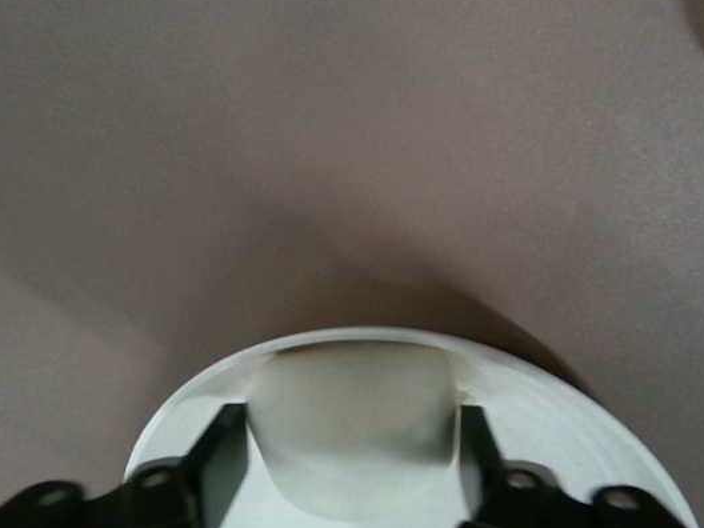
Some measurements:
Q: Could you tell me how far apart point [612, 184] and the round cream plate at [562, 428] really are?
A: 0.075 metres.
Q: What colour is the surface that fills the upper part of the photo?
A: Greyish brown
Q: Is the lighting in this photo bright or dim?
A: Dim
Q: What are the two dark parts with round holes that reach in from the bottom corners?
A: They are the fingers of a gripper.
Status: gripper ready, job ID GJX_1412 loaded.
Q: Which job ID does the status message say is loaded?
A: GJX_1412
